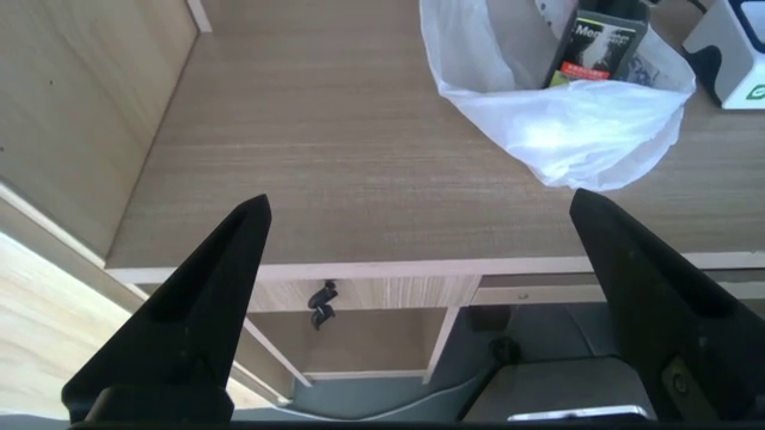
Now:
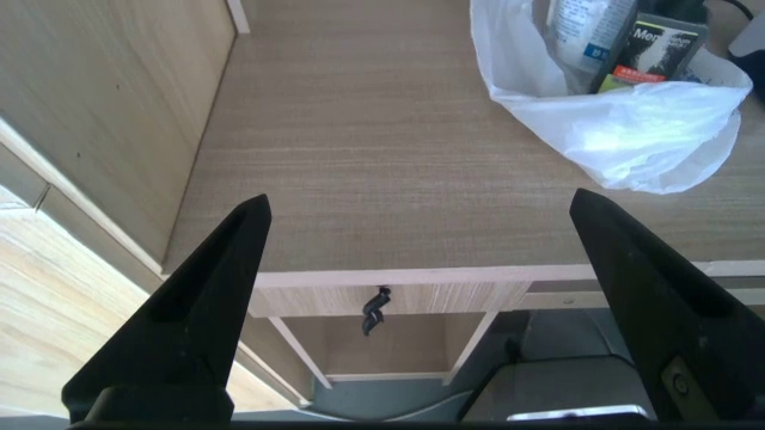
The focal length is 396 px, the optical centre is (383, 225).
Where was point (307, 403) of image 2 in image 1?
[286, 401]
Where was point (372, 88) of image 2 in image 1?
[328, 86]
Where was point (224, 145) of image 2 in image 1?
[177, 142]
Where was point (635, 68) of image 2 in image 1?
[580, 64]
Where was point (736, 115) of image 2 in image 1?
[677, 115]
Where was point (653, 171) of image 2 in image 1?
[591, 169]
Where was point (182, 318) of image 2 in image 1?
on the gripper
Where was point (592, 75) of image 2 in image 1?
[545, 72]
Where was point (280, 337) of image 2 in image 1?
[248, 334]
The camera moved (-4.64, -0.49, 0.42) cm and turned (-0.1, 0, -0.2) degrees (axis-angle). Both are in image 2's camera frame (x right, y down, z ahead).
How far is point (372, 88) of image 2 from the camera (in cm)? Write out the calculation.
Match in image 1: (328, 86)
Lens distortion: small
Without the rotation = (328, 86) rotated by (0.1, 0, 0.2) degrees = (328, 85)
Parallax in x = 328 - 372 = -44 px
Pixels from centre = 328 - 383 = -55 px
Depth = (focal length * move right - pixels from centre * move ahead) / parallax = (396 * (-4.64) - (-55) * 0.42) / (-44) = (-1837.44 - (-23.1)) / (-44) = -1814.34 / (-44) = 41.2 cm
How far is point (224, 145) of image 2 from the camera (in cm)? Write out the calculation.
Match in image 1: (177, 142)
Lens distortion: small
Without the rotation = (177, 142) rotated by (0.1, 0, 0.2) degrees = (177, 141)
Parallax in x = 177 - 224 = -47 px
Pixels from centre = 177 - 383 = -206 px
Depth = (focal length * move right - pixels from centre * move ahead) / parallax = (396 * (-4.64) - (-206) * 0.42) / (-47) = (-1837.44 - (-86.52)) / (-47) = -1750.92 / (-47) = 37.3 cm
